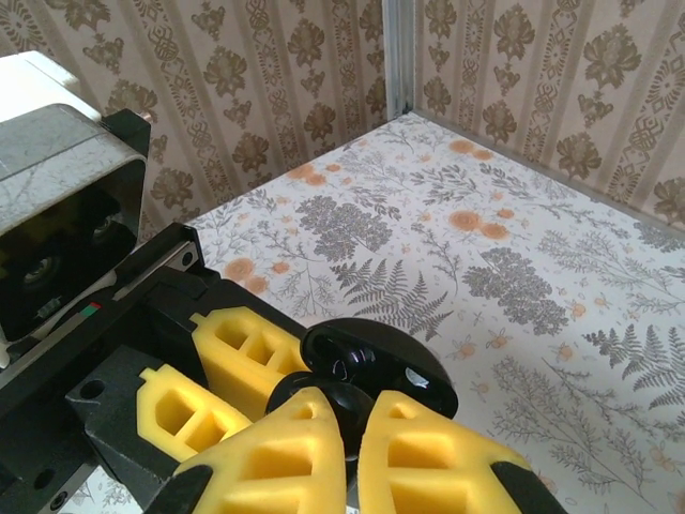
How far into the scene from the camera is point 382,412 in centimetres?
8.1

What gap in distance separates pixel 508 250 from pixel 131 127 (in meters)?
0.48

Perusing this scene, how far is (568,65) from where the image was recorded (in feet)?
1.79

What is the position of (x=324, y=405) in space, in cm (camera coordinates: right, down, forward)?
(-0.4, 3.0, 8.4)

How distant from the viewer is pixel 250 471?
65 millimetres

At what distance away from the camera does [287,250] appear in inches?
22.06

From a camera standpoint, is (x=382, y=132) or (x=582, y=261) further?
(x=382, y=132)

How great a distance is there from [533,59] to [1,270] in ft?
2.17

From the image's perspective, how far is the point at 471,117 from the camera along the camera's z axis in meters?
0.73

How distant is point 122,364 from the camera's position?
120 mm

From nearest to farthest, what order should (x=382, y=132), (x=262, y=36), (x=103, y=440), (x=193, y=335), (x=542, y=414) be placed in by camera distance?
(x=103, y=440), (x=193, y=335), (x=542, y=414), (x=262, y=36), (x=382, y=132)

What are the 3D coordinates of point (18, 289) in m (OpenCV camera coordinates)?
(-0.069, 0.007, 0.087)

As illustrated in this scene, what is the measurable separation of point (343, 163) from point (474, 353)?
39.1cm

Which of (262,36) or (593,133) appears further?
(262,36)

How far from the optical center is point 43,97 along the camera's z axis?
0.10 m

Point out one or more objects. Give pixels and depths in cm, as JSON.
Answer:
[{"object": "earbud", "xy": [350, 411], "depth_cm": 8.2}, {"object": "open lid", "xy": [385, 365], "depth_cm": 11.7}]

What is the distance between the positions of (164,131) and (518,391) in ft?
1.88

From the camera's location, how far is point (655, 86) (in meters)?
0.48
